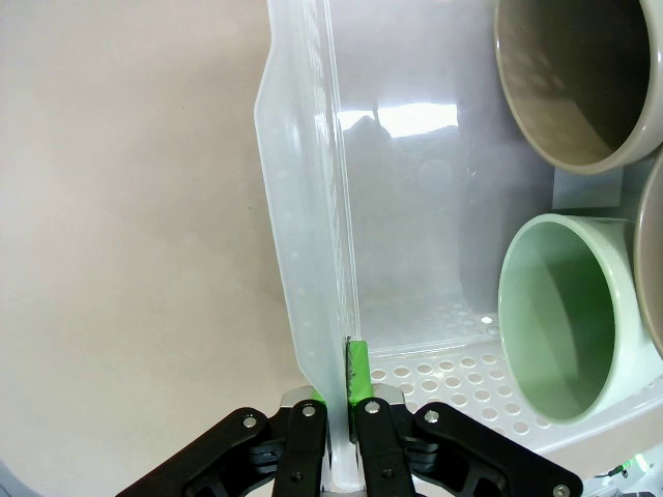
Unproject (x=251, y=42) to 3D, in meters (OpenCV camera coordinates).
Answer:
(-0.033, -0.086, 0.135)

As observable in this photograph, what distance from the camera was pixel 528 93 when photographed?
0.142 meters

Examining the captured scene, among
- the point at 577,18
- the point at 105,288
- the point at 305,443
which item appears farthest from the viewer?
the point at 105,288

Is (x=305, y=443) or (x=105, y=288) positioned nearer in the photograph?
(x=305, y=443)

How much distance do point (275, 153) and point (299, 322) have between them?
0.135 feet

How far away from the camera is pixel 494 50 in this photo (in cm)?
14.5

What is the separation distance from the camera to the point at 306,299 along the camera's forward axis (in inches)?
3.57

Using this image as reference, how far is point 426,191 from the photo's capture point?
0.542 ft

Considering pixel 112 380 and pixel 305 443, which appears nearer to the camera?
pixel 305 443

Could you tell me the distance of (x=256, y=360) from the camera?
0.194 meters

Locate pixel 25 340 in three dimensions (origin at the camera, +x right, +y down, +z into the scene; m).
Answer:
(-0.212, 0.060, 0.194)

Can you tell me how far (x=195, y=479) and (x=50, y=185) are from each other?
6.58 inches

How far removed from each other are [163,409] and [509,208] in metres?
0.233

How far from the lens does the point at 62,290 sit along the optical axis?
179 millimetres

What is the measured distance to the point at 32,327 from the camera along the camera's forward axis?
18.9 centimetres

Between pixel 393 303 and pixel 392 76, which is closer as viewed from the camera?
pixel 392 76

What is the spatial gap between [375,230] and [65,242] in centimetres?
16.4

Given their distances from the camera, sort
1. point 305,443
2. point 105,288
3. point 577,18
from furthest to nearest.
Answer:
point 105,288, point 577,18, point 305,443

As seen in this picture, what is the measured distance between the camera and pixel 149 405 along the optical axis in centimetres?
21.0

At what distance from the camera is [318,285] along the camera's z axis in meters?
0.091

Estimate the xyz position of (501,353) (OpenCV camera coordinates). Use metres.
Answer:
(0.094, 0.055, 0.188)

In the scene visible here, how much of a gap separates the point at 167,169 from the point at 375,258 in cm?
10.6

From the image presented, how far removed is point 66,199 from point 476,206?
20.5 cm
